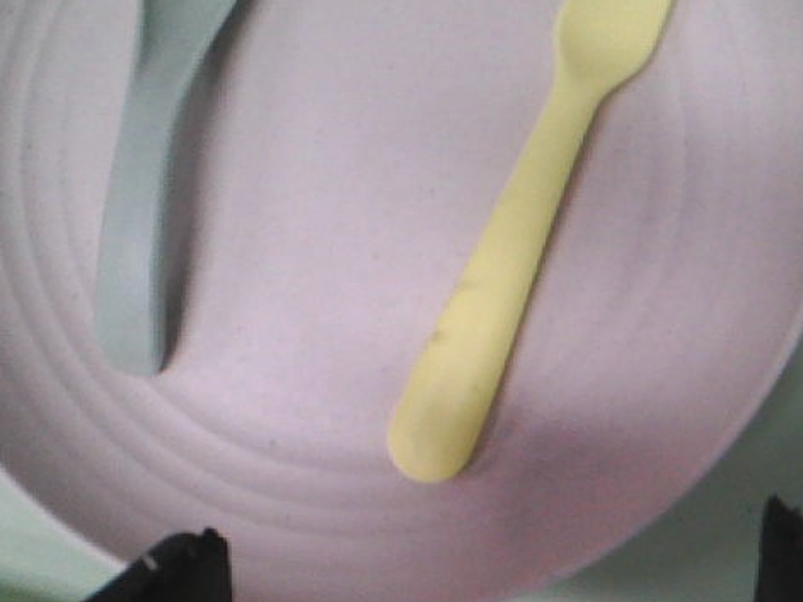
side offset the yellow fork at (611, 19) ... 0.03 m to the right
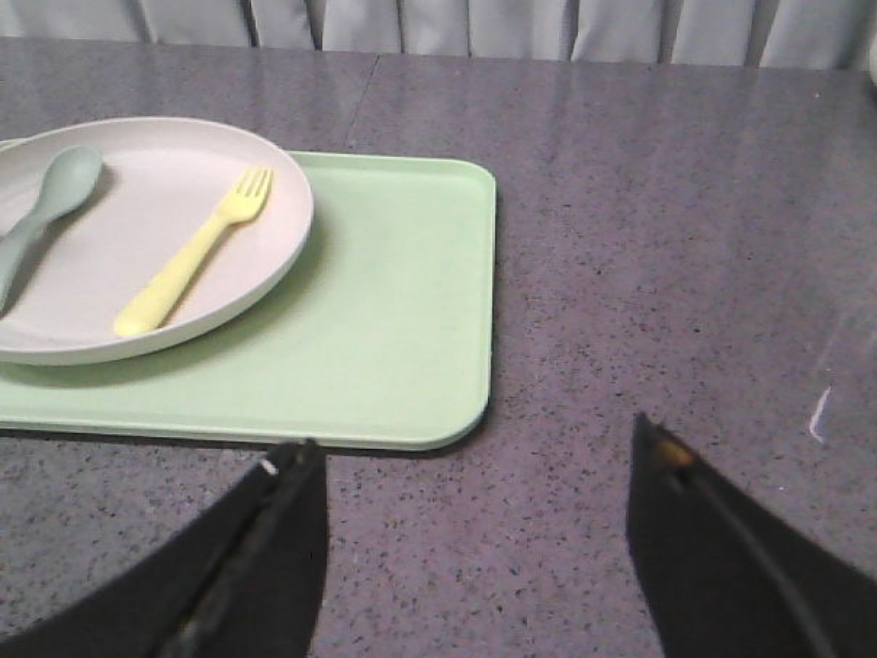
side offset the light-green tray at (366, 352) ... 0.05 m to the left
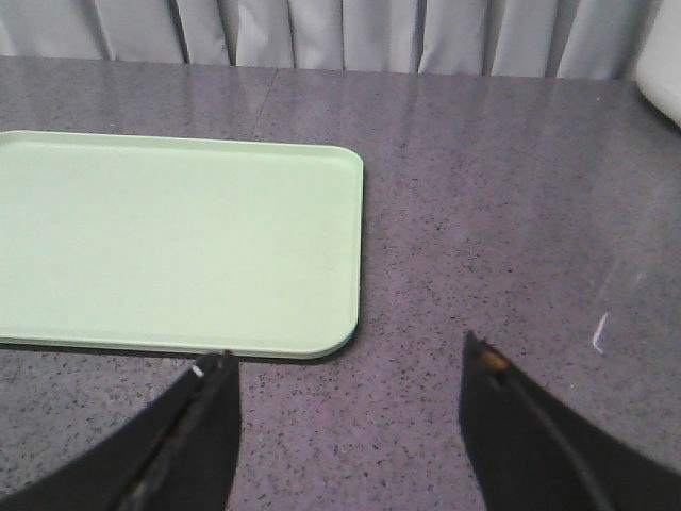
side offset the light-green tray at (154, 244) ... 0.15 m to the left
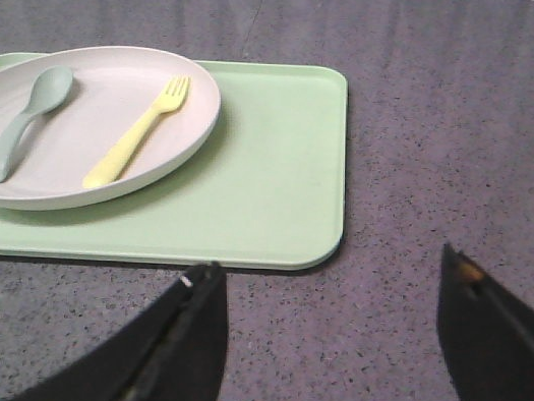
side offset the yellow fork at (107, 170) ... 0.17 m to the left
